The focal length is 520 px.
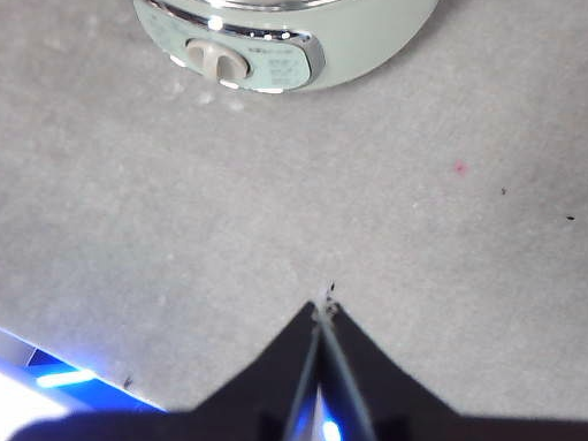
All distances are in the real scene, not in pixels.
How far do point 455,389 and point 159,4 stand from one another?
0.317 meters

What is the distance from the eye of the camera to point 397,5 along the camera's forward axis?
30.0cm

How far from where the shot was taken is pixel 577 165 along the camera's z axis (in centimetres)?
37.9

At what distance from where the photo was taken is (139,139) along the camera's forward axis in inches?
16.09

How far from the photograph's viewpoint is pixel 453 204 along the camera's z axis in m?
0.384

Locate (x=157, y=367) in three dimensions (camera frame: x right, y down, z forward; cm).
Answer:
(-9.9, 10.7, 38.7)

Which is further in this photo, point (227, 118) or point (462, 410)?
point (227, 118)

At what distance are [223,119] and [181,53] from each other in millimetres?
81

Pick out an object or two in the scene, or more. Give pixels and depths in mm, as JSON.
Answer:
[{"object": "pot", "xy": [282, 17], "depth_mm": 276}]

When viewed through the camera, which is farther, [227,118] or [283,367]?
[227,118]

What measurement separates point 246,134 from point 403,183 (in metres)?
0.126

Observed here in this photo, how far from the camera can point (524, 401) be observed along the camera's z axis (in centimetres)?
36.4

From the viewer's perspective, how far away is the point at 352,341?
0.345 ft

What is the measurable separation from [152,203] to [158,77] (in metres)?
0.100

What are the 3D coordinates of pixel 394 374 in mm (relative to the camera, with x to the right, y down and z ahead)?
(18, 27, 92)

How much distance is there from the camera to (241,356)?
38.4cm

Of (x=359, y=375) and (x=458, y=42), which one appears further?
(x=458, y=42)

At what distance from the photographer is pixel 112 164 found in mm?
408
